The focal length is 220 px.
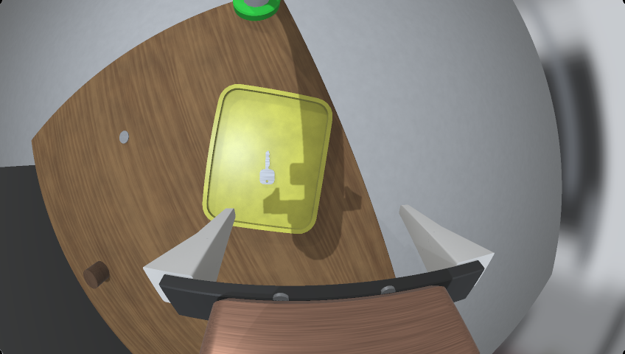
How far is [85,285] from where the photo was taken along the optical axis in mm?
278

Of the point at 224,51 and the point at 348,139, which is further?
the point at 348,139

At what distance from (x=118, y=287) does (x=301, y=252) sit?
41.4 centimetres

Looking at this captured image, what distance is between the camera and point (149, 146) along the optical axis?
310 mm

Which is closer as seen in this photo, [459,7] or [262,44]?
[262,44]

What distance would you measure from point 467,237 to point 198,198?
1.90 metres

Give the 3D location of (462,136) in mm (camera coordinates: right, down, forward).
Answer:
(1114, -298, 1373)

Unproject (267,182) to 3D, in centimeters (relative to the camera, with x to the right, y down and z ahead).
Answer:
(-7.3, 0.9, 35.4)

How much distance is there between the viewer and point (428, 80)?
4.186ft

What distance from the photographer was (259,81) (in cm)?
34.4

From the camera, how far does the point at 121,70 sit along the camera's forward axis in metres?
0.28

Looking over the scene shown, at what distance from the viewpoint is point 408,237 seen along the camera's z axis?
1317 mm

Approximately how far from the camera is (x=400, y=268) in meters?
1.33

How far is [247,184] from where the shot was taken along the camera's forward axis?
350mm

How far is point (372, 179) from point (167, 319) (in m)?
1.14

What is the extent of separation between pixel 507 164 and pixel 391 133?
144.3 cm

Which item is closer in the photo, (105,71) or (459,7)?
(105,71)
